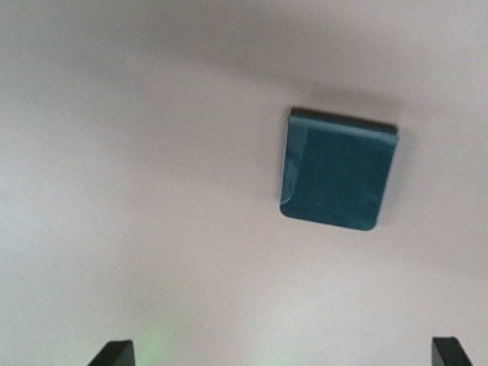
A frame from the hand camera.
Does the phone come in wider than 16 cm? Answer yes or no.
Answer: No
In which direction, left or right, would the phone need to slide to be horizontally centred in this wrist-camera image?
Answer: left
